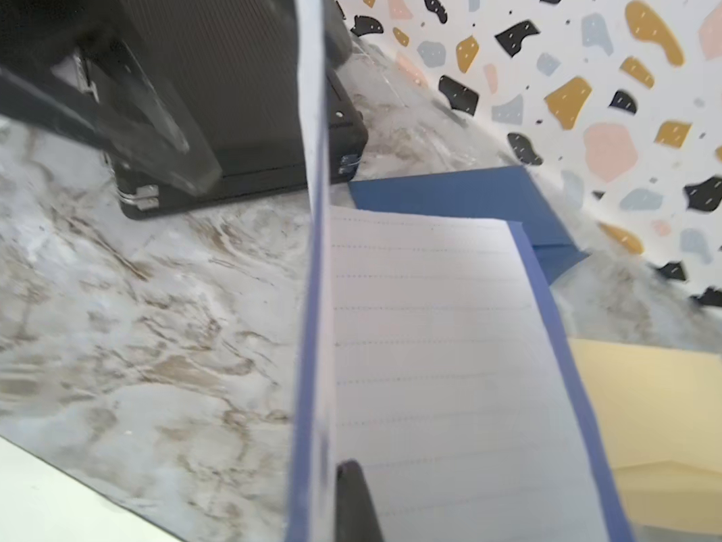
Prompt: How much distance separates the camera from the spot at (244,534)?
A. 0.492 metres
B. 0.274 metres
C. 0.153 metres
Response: B.

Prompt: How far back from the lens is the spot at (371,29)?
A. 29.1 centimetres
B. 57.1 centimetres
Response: B.

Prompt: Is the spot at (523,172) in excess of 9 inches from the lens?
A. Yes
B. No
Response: A.

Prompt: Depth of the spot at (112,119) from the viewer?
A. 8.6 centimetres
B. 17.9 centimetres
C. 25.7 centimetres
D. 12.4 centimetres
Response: D.

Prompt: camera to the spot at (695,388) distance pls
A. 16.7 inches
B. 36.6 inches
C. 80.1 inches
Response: A.

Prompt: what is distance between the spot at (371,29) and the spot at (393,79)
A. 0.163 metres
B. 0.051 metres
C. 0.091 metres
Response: C.

